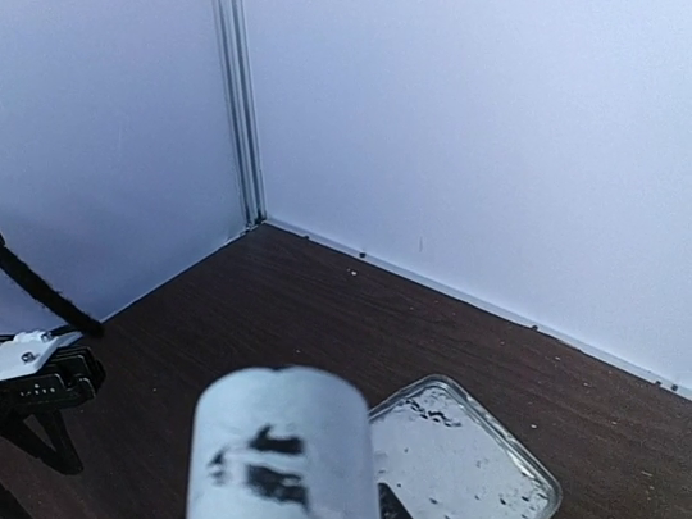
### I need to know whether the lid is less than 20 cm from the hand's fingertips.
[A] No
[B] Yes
A

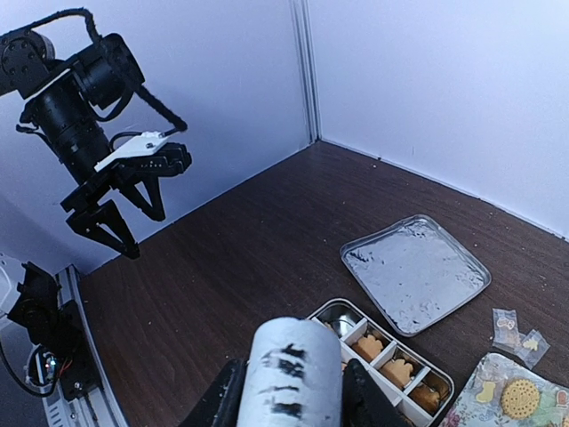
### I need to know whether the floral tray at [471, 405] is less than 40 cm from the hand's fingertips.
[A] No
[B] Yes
B

